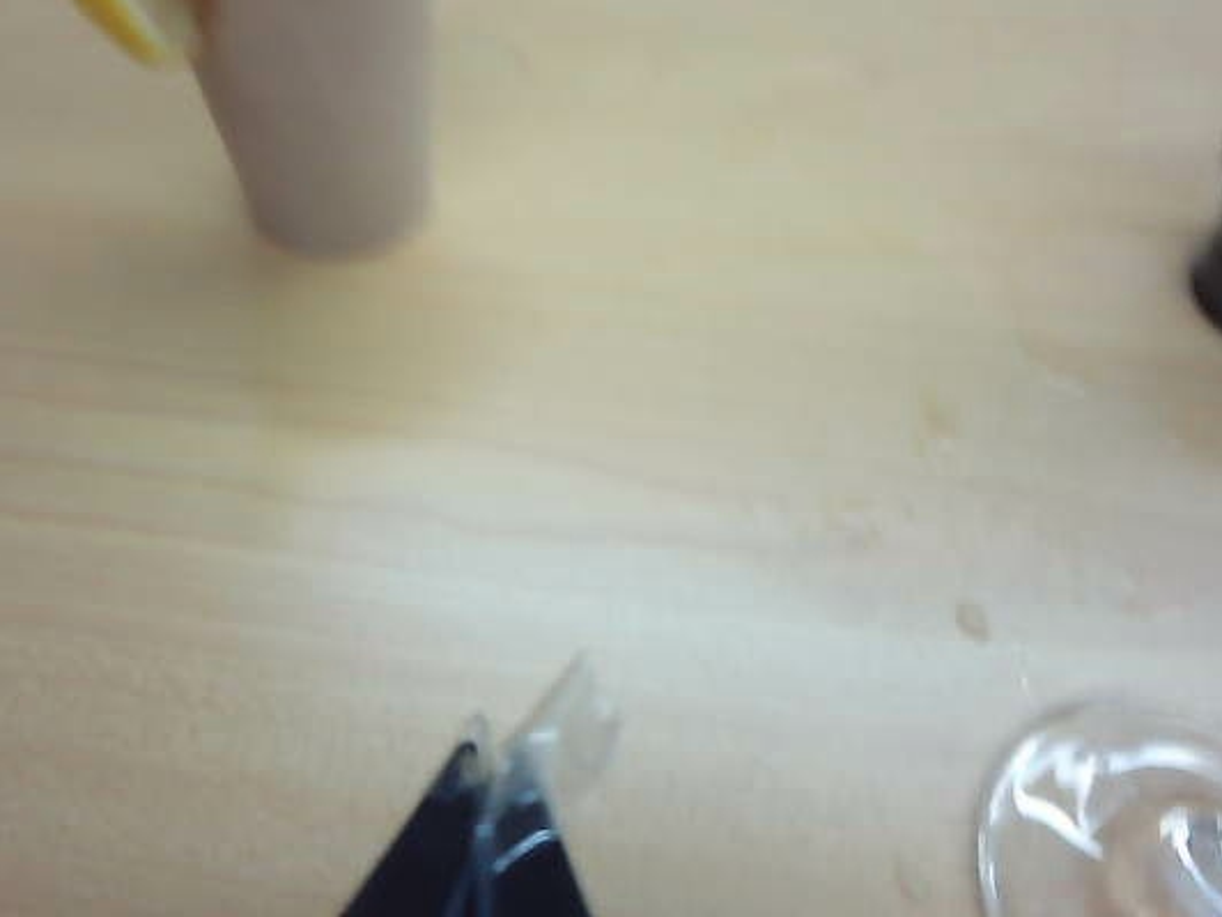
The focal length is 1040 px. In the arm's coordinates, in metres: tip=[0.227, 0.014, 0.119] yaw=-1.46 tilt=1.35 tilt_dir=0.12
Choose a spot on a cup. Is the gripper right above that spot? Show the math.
Cup: at (311, 65)
Where the gripper would land: below the picture
Gap right in the picture ≈ -0.060 m
Gap up in the picture ≈ 0.186 m
Picture right, in the arm's axes = (cos(yaw), sin(yaw)) = (cos(-1.46), sin(-1.46)) = (0.111, -0.994)
Picture up, in the arm's axes = (-sin(yaw), cos(yaw)) = (0.994, 0.111)
Move = gap right · picture right + gap up · picture up = -0.060 · (0.111, -0.994) + 0.186 · (0.994, 0.111) = (0.178, 0.080) m
Target = tip + move = (0.227, 0.014) + (0.178, 0.080) = (0.405, 0.094) m
Length of the move = √(0.178² + 0.080²) = 0.195 m
Lined up (within 0.02 m)? 0.195 ≥ 0.02, so no
